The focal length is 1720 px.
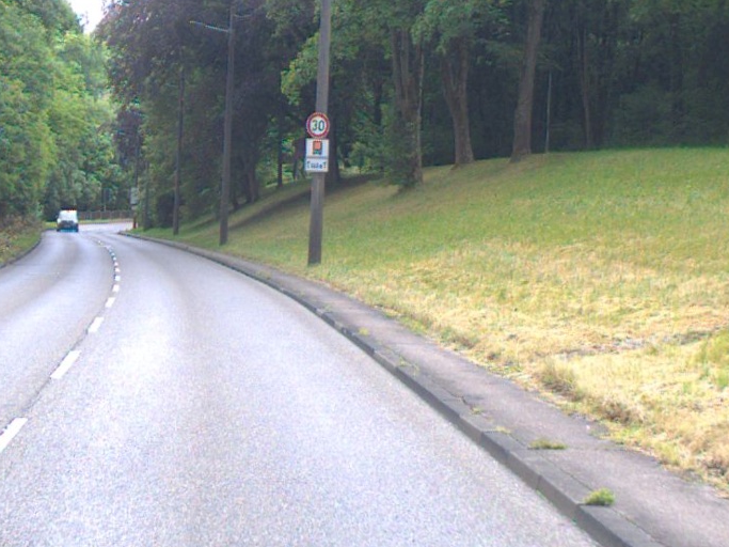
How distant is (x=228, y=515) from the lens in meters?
8.99

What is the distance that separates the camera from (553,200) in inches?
1615

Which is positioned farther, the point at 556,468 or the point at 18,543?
the point at 556,468

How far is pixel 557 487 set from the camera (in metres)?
9.69

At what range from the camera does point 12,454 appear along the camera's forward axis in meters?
11.0

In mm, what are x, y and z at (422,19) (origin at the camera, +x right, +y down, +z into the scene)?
(1812, -7593, 54111)

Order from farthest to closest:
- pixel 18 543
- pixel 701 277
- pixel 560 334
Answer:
pixel 701 277
pixel 560 334
pixel 18 543

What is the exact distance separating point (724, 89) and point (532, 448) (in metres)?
56.4

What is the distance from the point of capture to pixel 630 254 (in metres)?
27.2

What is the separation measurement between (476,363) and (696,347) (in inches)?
98.1

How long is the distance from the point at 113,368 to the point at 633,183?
2491 cm

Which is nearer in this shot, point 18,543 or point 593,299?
point 18,543

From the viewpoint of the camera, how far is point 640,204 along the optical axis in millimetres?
34489

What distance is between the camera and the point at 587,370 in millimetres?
14967

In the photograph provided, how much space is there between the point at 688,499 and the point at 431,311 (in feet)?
48.5

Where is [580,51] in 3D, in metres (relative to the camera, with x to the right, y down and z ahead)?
(9.62, -9.48, 77.64)

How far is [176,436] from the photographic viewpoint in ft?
39.8

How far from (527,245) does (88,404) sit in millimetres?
20247

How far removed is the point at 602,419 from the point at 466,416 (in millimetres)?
988

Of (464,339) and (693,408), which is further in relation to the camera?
(464,339)

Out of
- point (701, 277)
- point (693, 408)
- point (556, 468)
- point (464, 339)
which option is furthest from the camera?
point (701, 277)

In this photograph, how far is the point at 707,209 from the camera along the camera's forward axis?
3065 centimetres

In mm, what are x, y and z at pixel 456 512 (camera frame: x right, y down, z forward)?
(482, 1203, 9224)
